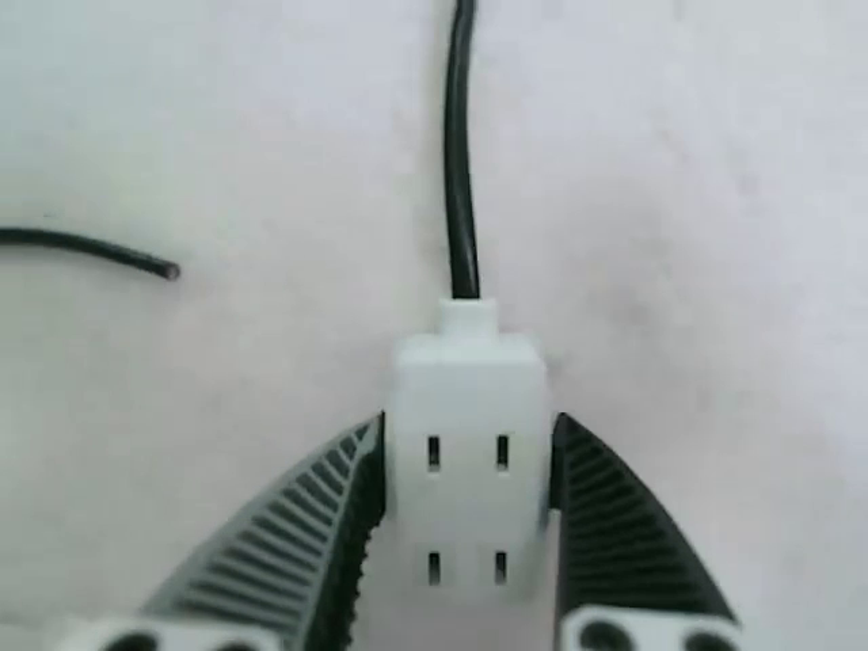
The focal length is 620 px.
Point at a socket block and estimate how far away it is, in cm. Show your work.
Location: (465, 449)
Edges: (469, 300), (469, 593)
Size in the image = 593 - 300 = 293 px
Actual size: about 5.2 cm
Depth = focal length * actual size / size in the image = 620 * 5.2 / 293 = 11.0 cm
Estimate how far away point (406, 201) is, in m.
0.118
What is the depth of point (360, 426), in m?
0.122
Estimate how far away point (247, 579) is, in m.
0.090
